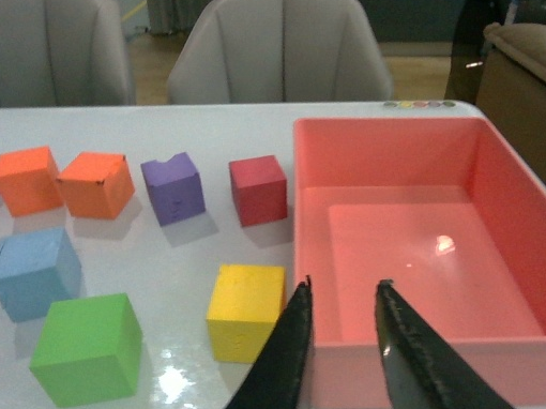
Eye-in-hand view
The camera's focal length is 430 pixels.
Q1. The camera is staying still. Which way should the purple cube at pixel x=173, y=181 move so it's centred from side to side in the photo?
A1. right

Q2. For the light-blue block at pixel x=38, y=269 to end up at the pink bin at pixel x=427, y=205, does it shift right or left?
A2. right

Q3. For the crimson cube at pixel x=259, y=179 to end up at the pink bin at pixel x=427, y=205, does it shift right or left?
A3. right

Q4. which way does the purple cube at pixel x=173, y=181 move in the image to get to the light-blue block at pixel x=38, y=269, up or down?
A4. down

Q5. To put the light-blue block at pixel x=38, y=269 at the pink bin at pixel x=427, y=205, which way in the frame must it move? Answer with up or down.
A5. up

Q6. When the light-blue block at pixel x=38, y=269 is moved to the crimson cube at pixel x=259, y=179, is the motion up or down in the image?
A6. up

